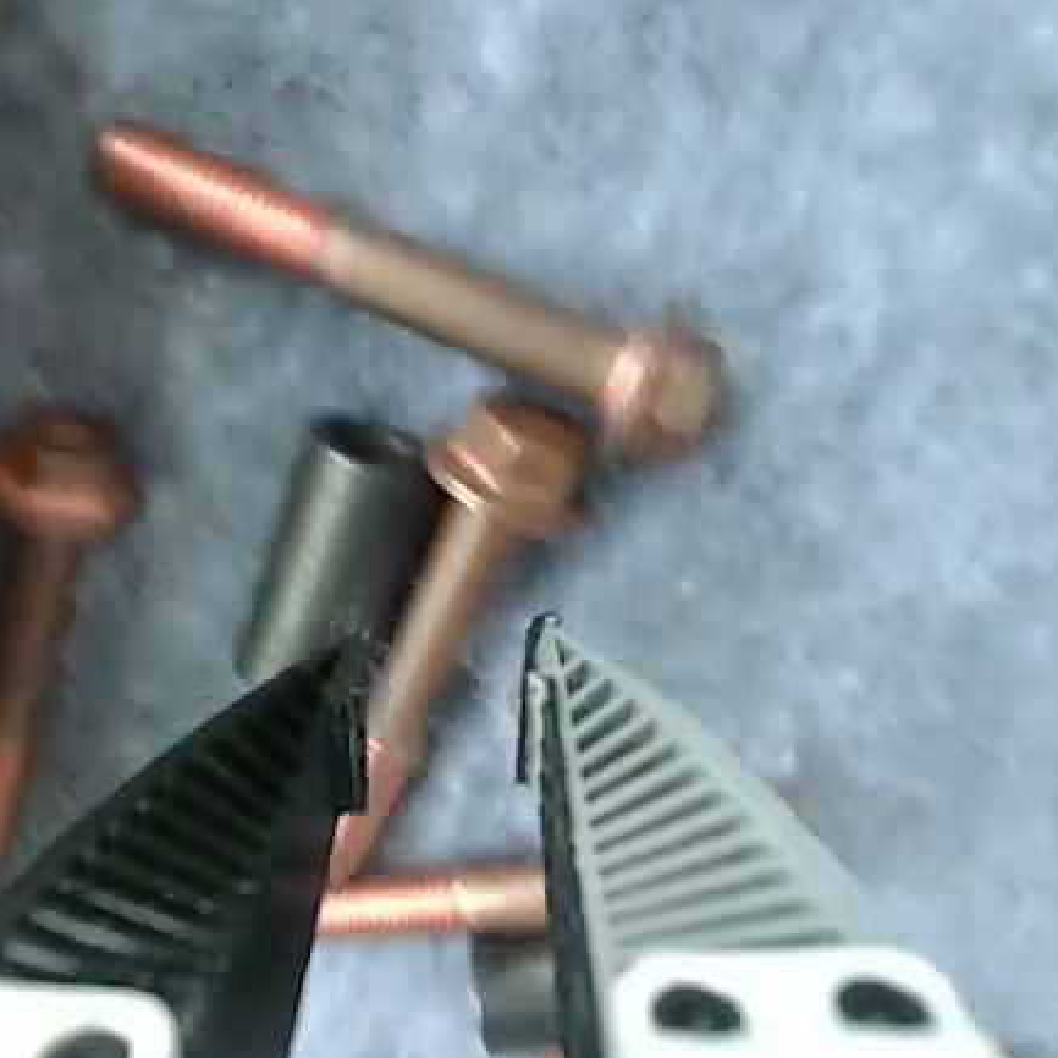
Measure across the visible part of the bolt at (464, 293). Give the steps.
True size ≈ 7.4 cm
Endpoints: (136, 127), (710, 417)
Size in the image = √((710 − 136)² + (417 − 127)²) = 643 px
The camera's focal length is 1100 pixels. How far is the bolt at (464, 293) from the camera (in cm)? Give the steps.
Depth = focal length × true size ÷ size in the image = 1100 × 7.4 ÷ 643 = 12.7 cm
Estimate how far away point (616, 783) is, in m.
0.102
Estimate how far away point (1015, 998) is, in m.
0.156
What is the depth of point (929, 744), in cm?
14.5
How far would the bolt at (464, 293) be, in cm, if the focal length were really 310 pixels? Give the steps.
Depth = focal length × true size ÷ size in the image = 310 × 7.4 ÷ 643 = 3.6 cm
